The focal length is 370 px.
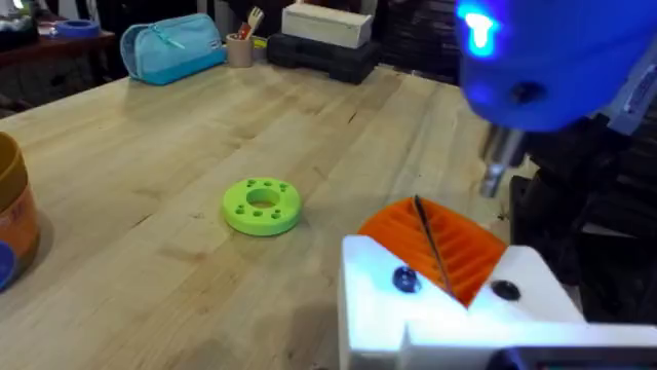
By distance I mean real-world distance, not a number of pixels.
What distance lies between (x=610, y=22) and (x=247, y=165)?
0.477 meters

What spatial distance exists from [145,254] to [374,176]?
31.0cm

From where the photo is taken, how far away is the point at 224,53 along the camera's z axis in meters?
0.834

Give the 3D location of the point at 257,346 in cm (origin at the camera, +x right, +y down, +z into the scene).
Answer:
(-5.6, 12.9, 30.5)

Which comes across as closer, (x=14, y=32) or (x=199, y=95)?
(x=199, y=95)

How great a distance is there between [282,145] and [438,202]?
246 millimetres

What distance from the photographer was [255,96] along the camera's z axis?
717 mm

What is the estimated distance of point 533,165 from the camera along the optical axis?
2.012ft

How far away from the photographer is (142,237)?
0.386m

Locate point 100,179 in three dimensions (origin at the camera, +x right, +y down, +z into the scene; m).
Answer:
(-0.274, -0.011, 0.454)

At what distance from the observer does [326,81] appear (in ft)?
2.718

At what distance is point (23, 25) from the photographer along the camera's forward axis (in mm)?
1064

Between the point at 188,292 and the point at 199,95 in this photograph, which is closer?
the point at 188,292

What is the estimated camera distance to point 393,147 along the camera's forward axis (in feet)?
2.012

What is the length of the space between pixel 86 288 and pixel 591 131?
482 millimetres

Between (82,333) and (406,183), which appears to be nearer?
(82,333)

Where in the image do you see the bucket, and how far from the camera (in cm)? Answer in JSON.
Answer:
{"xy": [15, 222], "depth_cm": 30.7}

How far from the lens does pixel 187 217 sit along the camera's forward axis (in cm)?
41.9
